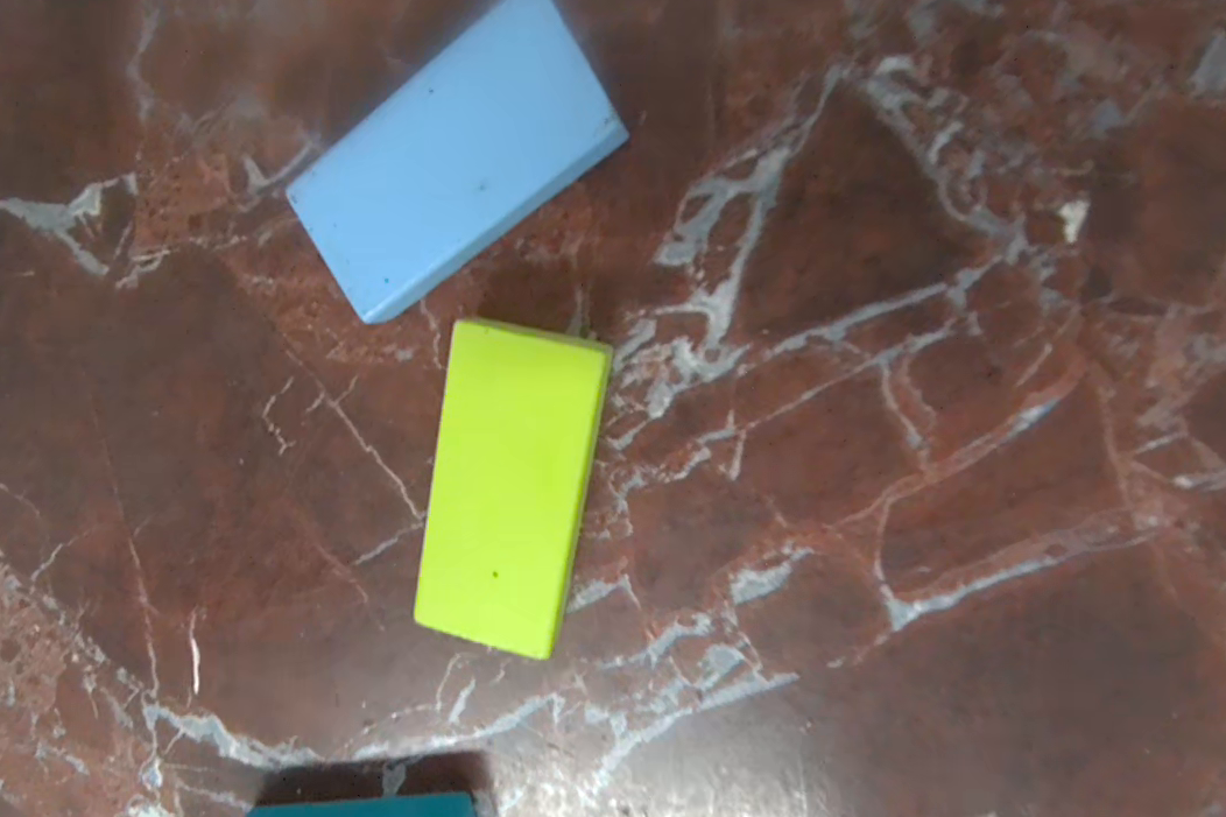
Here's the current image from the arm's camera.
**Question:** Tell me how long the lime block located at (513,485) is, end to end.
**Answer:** approximately 6.1 cm

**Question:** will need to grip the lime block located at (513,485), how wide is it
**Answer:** approximately 3.1 cm

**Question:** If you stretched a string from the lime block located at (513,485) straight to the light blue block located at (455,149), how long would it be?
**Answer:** approximately 6.0 cm

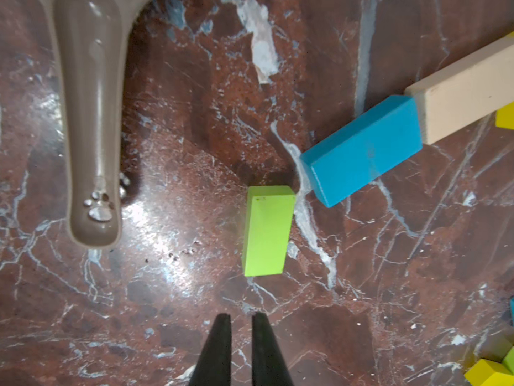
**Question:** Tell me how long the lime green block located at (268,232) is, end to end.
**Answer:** approximately 5.2 cm

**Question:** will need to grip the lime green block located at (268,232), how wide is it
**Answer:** approximately 2.6 cm

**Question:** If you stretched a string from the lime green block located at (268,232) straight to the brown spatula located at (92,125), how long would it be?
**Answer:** approximately 9.4 cm

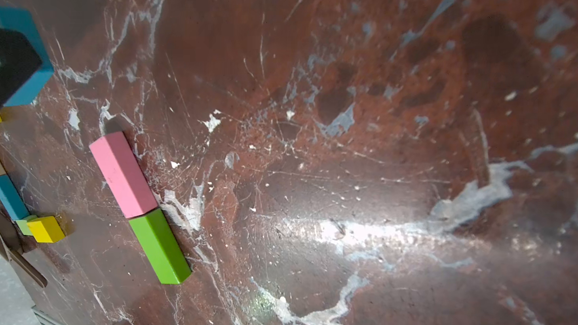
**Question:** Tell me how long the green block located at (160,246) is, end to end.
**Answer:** approximately 6.0 cm

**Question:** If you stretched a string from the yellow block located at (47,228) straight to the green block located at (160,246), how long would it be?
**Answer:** approximately 23.4 cm

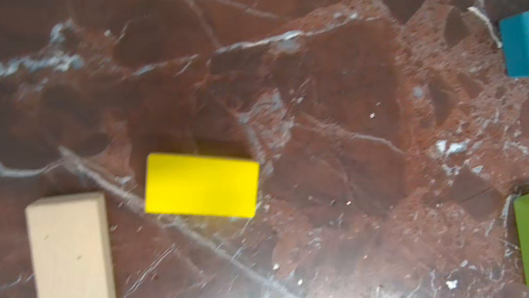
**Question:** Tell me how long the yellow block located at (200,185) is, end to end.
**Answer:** approximately 5.0 cm

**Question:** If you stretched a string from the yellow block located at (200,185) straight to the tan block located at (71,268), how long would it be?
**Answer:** approximately 6.5 cm

